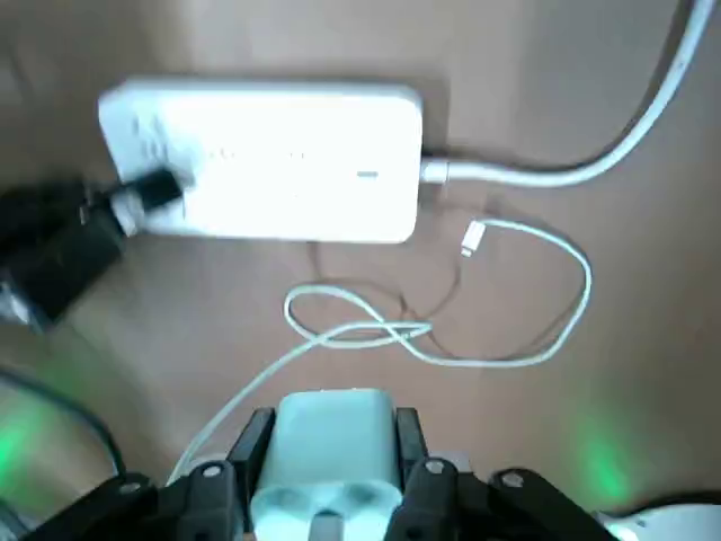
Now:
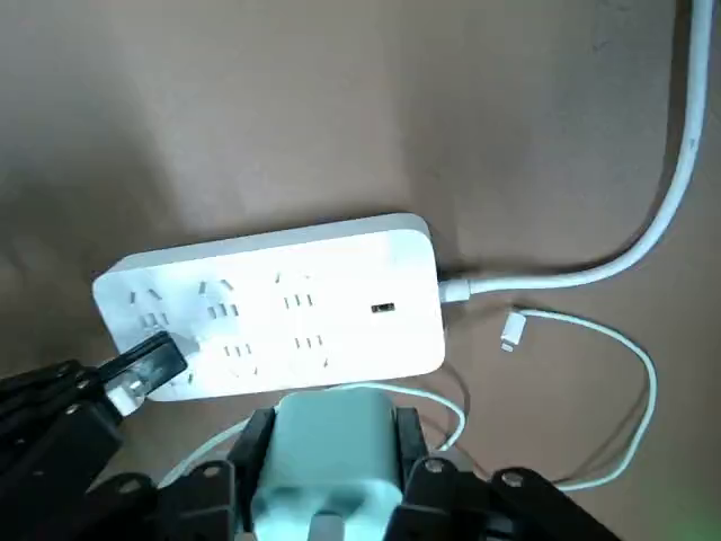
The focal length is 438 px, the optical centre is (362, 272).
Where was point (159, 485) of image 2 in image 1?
[147, 306]
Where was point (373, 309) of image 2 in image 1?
[358, 174]
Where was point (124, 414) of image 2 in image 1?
[126, 232]
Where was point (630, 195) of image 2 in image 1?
[614, 108]
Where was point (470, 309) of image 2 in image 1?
[443, 197]
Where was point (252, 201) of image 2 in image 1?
[260, 48]
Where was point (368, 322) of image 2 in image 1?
[351, 186]
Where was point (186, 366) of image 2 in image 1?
[182, 200]
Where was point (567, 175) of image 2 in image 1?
[562, 76]
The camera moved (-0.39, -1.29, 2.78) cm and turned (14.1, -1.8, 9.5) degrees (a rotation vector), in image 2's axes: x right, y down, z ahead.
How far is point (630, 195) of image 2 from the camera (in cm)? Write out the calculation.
Match in image 1: (614, 108)
Lens distortion: small
Without the rotation = (614, 108) rotated by (-14.1, 1.8, -9.5) degrees = (594, 183)
Parallax in x = 594 - 630 = -36 px
Pixels from centre = 594 - 362 = 232 px
Depth = (focal length * move right - pixels from centre * move ahead) / parallax = (438 * (-0.39) - 232 * 2.78) / (-36) = (-170.82 - 644.96) / (-36) = -815.78 / (-36) = 22.7 cm
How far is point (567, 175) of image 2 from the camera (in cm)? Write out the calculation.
Match in image 1: (562, 76)
Lens distortion: small
Without the rotation = (562, 76) rotated by (-14.1, 1.8, -9.5) degrees = (537, 164)
Parallax in x = 537 - 567 = -30 px
Pixels from centre = 537 - 362 = 175 px
Depth = (focal length * move right - pixels from centre * move ahead) / parallax = (438 * (-0.39) - 175 * 2.78) / (-30) = (-170.82 - 486.5) / (-30) = -657.32 / (-30) = 21.9 cm
